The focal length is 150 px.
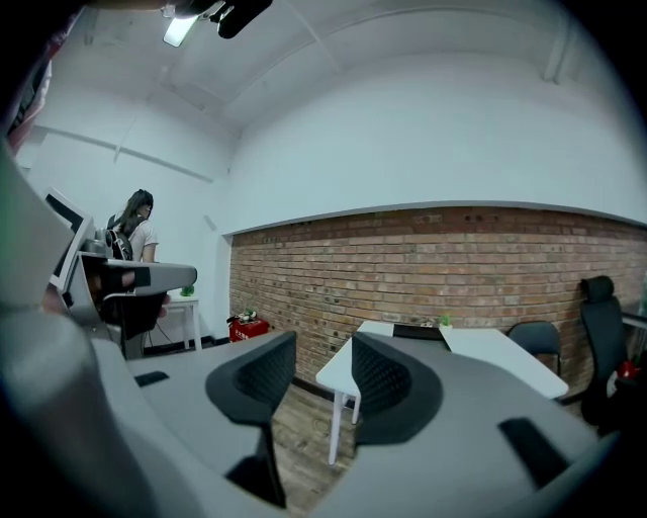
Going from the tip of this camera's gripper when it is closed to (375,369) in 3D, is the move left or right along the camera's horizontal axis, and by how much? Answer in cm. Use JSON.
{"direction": "right", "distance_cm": 3.7}

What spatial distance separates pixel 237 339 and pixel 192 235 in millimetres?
1246

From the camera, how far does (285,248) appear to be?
1.27m

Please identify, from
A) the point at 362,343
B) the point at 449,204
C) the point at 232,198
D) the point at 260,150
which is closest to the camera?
the point at 362,343

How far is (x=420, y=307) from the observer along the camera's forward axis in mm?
757

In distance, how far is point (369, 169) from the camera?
81.9 centimetres

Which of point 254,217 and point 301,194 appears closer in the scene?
point 301,194

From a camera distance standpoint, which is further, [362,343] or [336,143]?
[336,143]

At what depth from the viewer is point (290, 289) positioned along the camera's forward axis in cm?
120.7

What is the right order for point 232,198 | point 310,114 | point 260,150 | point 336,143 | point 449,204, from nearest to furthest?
point 449,204 → point 336,143 → point 310,114 → point 260,150 → point 232,198

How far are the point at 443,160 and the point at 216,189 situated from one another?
225.3 cm

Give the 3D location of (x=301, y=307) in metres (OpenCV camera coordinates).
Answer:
(-0.178, 0.386, 1.140)

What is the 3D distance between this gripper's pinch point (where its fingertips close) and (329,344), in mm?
1062

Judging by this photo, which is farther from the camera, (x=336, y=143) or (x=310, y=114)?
(x=310, y=114)

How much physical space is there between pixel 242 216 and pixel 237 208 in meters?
0.17

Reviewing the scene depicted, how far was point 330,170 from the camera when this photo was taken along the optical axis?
0.95m

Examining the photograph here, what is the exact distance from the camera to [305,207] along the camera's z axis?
3.359ft

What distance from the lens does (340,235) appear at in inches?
40.92

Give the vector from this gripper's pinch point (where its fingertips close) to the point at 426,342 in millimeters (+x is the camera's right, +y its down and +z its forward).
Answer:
(379, 260, 351)

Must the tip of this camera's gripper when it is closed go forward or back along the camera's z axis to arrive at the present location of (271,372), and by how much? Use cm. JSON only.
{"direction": "back", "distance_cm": 3.3}

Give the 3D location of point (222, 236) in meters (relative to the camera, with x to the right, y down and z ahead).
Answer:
(-1.241, -0.255, 1.652)

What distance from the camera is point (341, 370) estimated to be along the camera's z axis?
413mm

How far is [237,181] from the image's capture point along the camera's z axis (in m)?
1.56

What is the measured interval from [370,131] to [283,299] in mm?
1427

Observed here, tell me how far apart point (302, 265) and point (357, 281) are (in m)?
0.45

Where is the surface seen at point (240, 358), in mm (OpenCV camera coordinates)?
(-42, 50, 62)

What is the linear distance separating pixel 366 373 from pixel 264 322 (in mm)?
1431
